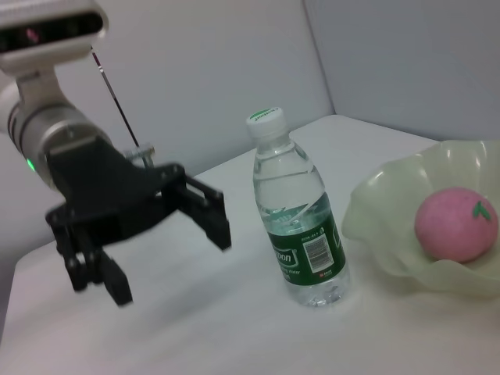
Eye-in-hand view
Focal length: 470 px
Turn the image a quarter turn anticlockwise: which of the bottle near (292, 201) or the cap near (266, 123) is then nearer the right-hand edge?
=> the bottle
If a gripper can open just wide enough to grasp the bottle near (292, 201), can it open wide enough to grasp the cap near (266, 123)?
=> yes
